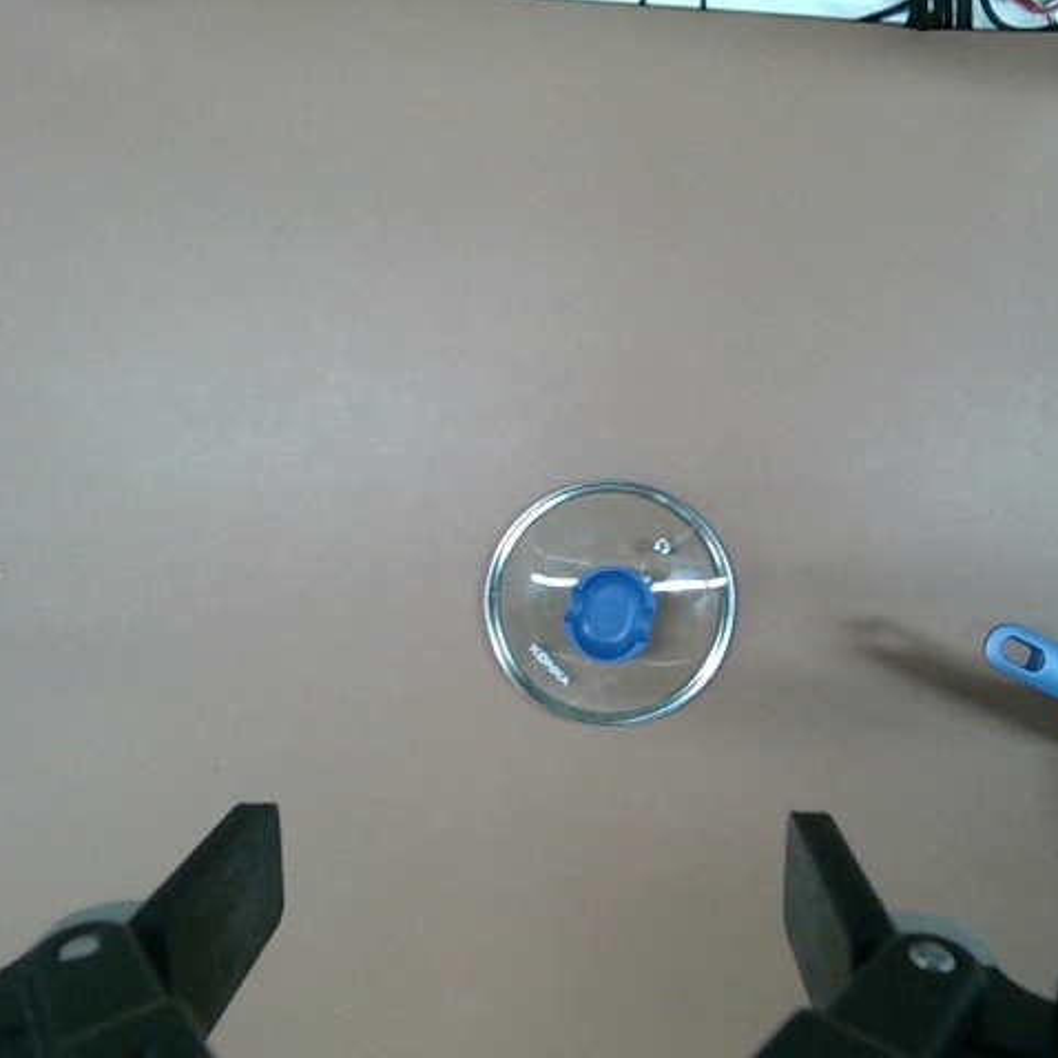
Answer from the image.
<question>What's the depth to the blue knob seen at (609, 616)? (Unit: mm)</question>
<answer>Roughly 544 millimetres</answer>
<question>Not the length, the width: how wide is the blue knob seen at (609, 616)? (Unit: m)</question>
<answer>Roughly 0.052 metres</answer>
